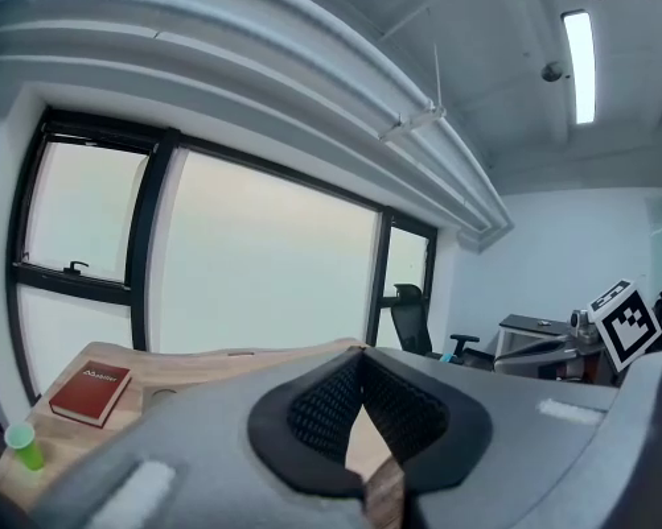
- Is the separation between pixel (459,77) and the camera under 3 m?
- Yes
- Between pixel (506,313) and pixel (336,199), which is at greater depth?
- Pixel (506,313)
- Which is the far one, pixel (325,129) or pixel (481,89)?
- Pixel (481,89)
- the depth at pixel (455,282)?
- 2.02 m
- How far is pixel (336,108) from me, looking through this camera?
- 0.88 m
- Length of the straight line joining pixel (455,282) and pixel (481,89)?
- 2.24 m
